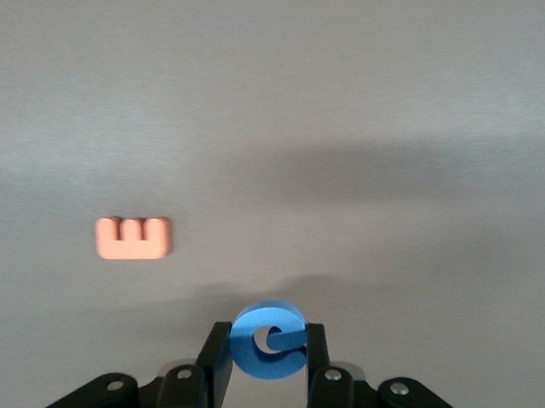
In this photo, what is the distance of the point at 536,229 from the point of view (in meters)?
0.197

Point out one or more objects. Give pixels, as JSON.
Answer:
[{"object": "round blue letter", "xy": [267, 339]}]

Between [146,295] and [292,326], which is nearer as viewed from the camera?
[292,326]

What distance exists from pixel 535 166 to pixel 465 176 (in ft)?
0.126

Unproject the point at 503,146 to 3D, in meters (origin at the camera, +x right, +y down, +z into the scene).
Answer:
(0.120, -0.030, 0.191)

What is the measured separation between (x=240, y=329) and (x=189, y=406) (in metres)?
0.051

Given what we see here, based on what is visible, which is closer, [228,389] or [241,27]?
[241,27]

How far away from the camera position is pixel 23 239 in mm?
195

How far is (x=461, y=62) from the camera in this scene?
18.6cm

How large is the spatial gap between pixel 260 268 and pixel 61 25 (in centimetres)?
14.9

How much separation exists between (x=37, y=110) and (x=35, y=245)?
0.218 feet

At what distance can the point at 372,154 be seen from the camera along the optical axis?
19.1 cm

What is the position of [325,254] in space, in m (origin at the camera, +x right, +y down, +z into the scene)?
(0.028, 0.026, 0.197)

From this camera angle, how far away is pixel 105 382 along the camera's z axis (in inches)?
4.33

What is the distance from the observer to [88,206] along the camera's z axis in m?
0.193

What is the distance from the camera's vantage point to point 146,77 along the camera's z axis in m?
0.186

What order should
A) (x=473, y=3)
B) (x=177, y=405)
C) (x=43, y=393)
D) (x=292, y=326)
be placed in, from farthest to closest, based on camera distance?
1. (x=43, y=393)
2. (x=473, y=3)
3. (x=292, y=326)
4. (x=177, y=405)

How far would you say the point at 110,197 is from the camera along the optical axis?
7.58 inches
